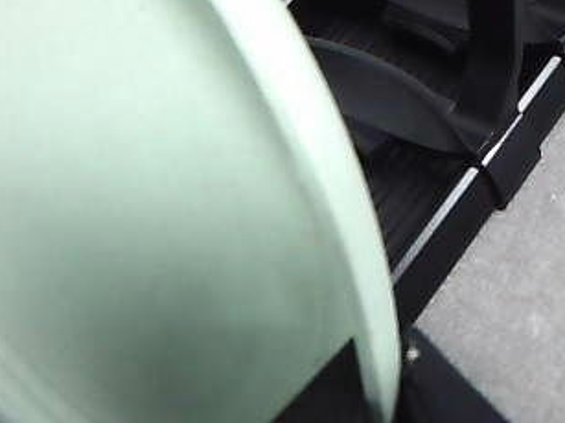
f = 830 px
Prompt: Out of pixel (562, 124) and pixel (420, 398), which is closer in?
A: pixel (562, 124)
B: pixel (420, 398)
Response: B

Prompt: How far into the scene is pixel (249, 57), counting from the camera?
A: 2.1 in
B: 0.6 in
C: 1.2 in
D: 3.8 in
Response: D

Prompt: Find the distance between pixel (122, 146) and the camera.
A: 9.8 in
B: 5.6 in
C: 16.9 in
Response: B

